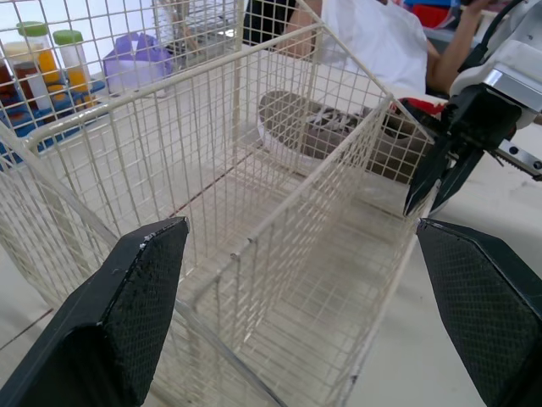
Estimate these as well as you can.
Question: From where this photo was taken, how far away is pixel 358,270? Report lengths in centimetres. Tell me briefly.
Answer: It's 31.2 centimeters away.

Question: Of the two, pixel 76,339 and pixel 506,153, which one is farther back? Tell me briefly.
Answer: Pixel 506,153.

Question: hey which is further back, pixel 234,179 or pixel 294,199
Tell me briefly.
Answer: That's pixel 234,179.

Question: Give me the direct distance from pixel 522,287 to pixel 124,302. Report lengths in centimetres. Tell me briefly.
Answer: Close to 7.3 centimeters.

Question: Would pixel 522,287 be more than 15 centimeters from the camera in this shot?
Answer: nope

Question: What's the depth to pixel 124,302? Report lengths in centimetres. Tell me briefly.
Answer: 6.1 centimeters or so.

